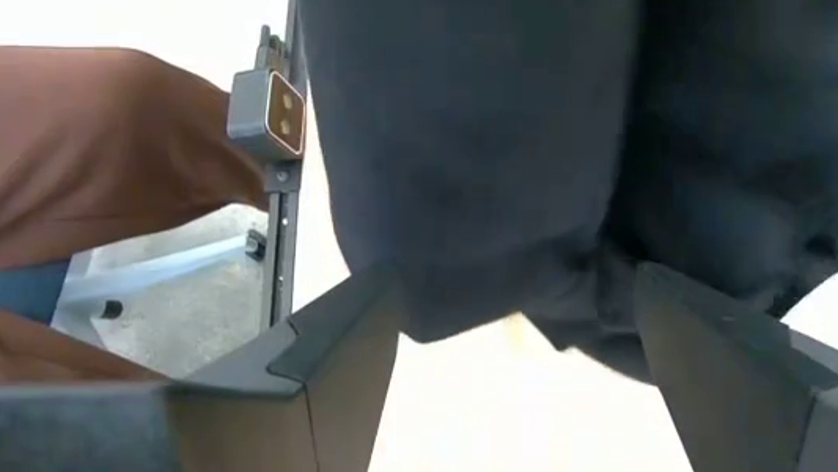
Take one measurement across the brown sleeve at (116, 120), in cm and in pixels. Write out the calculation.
Real size ~ 24.8 cm
Edge pixels: (116, 49), (116, 239)
Size in pixels = 239 - 49 = 190 px
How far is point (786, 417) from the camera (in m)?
0.06
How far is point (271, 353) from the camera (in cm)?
6.4
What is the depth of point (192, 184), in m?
0.71
